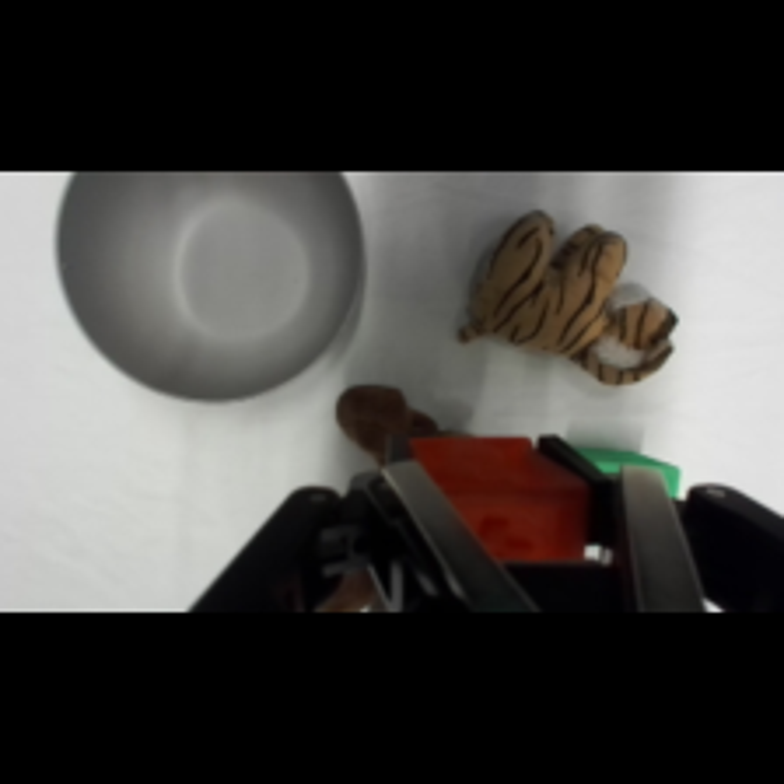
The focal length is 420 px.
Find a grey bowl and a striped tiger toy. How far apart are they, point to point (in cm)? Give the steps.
Grey bowl: at (194, 285), depth ≈ 30.0 cm
Striped tiger toy: at (572, 302), depth ≈ 25.1 cm
Gap in the image plane ≈ 24.9 cm
Depth gap = 30.0 - 25.1 = 4.9 cm
Straight-line distance = √(gap in the image plane² + depth gap²) = √(24.9² + 4.9²) = 25.4 cm
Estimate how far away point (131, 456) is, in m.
0.309
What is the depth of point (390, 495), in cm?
10.7
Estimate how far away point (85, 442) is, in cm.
30.8
